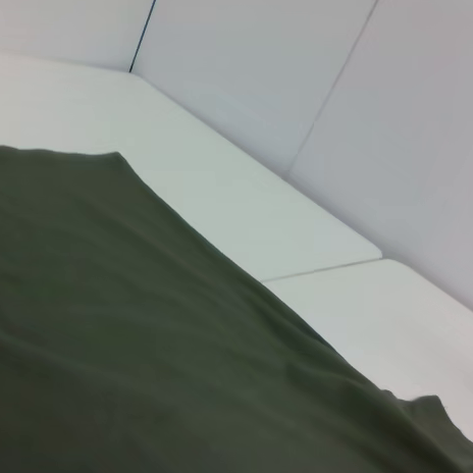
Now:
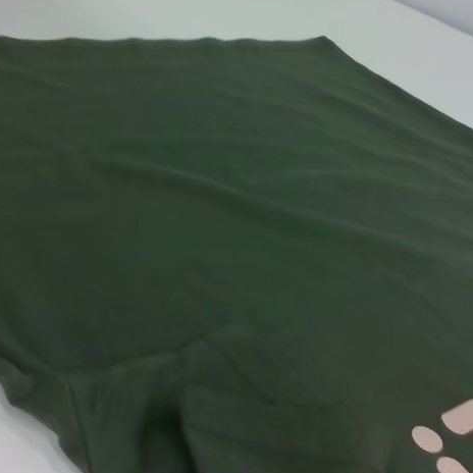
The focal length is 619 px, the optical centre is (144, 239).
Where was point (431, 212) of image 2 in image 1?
[182, 356]
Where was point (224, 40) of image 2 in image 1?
[19, 149]
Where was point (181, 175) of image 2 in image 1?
out of view
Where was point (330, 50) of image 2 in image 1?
[122, 168]
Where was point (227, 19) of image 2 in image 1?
[29, 125]
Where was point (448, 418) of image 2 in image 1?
out of view
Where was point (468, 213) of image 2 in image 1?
[214, 356]
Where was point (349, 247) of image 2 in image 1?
[99, 401]
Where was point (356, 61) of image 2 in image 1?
[143, 183]
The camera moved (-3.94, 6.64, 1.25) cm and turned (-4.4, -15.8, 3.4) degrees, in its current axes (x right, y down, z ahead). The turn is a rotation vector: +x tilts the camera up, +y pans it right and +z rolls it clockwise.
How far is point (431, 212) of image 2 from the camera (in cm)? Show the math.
Match in image 1: (182, 356)
Lens distortion: small
Without the rotation = (182, 356) rotated by (4.4, 15.8, -3.4) degrees = (365, 305)
Parallax in y = 305 - 212 = 93 px
Pixels from centre = 305 - 239 = 66 px
Depth = (focal length × move down - pixels from centre × move ahead) / parallax = (619 × 6.64 - 66 × 1.25) / 93 = (4110.16 - 82.5) / 93 = 4027.66 / 93 = 43.3 cm
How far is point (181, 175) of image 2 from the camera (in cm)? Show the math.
Match in image 1: out of view, so can't triangulate
Estimated depth ≈ 42.7 cm
